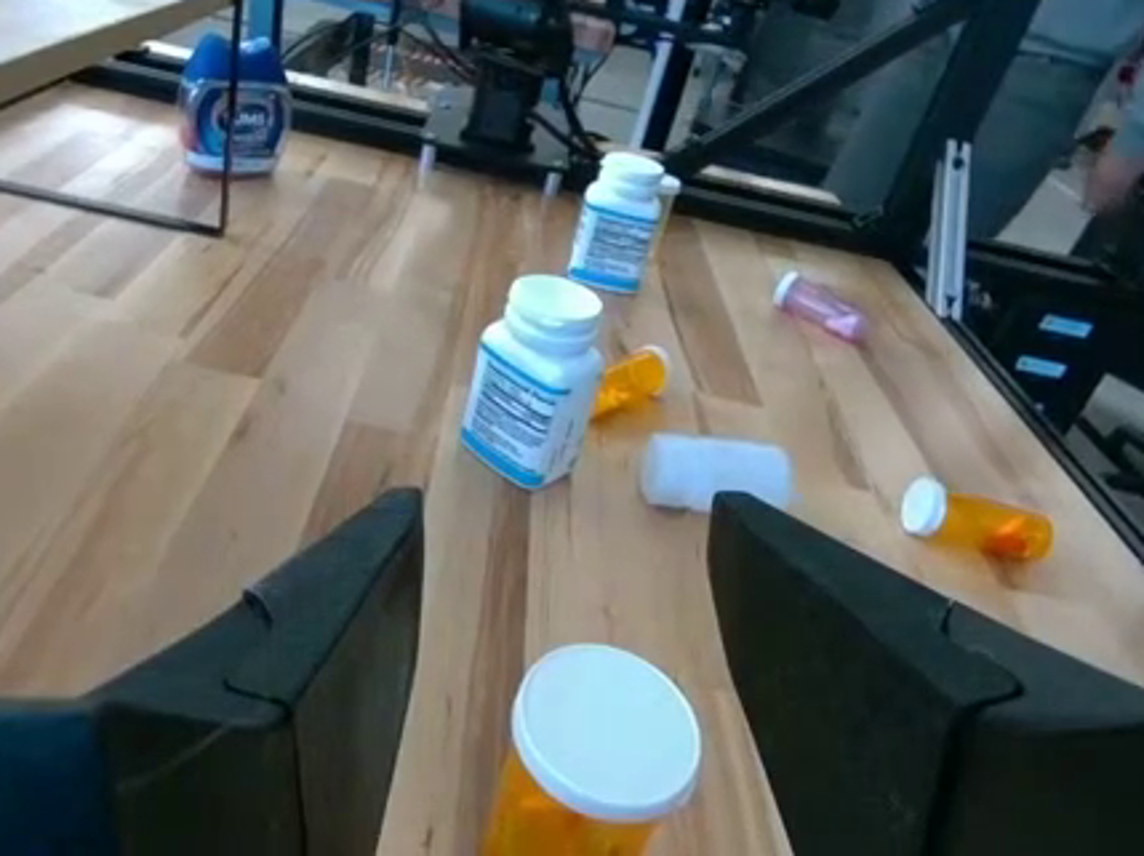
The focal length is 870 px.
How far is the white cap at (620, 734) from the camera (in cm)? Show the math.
Physical size: about 4.5 cm
Opposite edges: (513, 734), (700, 734)
Size in the image = 700 - 513 = 187 px
Distance = focal length * physical size / size in the image = 870 * 4.5 / 187 = 20.9 cm
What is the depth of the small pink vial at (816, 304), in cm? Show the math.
Physical size: about 6.4 cm
Opposite edges: (780, 286), (863, 327)
Size in the image = sqrt((863 - 780)^2 + (327 - 286)^2) = 93 px
Distance = focal length * physical size / size in the image = 870 * 6.4 / 93 = 59.9 cm
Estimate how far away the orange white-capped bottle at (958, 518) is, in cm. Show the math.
Physical size: about 7.1 cm
Opposite edges: (902, 500), (1049, 548)
Size in the image = sqrt((1049 - 902)^2 + (548 - 500)^2) = 155 px
Distance = focal length * physical size / size in the image = 870 * 7.1 / 155 = 39.9 cm
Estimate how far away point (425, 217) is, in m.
0.627
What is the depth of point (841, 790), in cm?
7.5
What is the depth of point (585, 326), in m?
0.351
